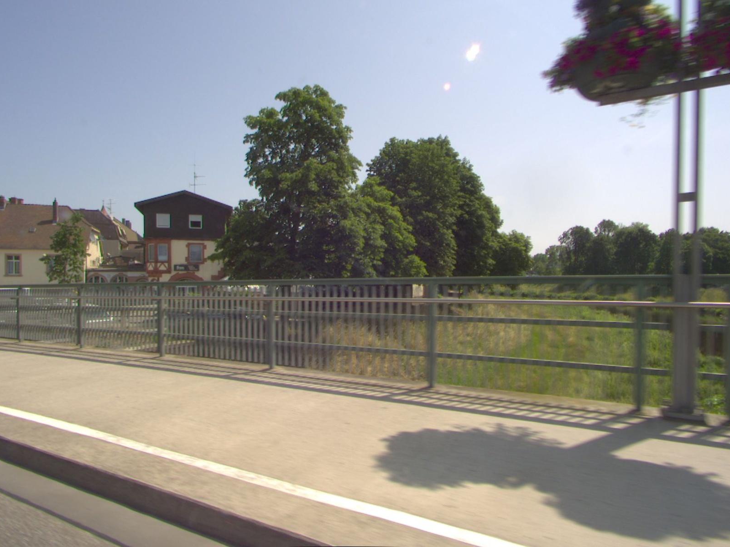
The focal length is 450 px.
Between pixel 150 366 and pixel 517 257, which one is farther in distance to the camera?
pixel 517 257

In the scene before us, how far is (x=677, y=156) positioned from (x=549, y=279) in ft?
5.07

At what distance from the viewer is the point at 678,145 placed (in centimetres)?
438

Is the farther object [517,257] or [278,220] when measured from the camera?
[517,257]

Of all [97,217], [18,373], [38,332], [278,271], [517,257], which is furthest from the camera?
[517,257]

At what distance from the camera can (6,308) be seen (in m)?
10.2

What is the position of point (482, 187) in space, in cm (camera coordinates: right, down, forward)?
(1245, -880, 4862)

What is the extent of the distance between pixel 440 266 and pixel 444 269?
0.38 meters

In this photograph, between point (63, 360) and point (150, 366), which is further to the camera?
point (63, 360)

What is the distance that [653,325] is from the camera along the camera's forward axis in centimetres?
447

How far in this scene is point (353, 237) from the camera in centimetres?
2344

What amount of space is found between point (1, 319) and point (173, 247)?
3551 centimetres

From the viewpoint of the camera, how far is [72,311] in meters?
8.95

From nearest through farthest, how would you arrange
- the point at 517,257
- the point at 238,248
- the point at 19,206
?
the point at 238,248 < the point at 19,206 < the point at 517,257

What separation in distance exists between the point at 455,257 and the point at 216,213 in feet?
79.9

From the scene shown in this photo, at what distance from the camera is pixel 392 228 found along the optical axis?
32703 mm

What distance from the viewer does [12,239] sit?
45486 mm

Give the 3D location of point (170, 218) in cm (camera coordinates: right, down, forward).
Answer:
(-1948, -530, 4404)

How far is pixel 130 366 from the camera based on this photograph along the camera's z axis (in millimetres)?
6960

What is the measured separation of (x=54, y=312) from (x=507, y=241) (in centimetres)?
7635

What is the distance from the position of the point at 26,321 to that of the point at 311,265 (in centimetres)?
1420

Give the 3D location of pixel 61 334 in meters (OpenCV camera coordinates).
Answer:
(-6.49, 1.25, 9.24)

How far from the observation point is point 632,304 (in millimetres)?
4347
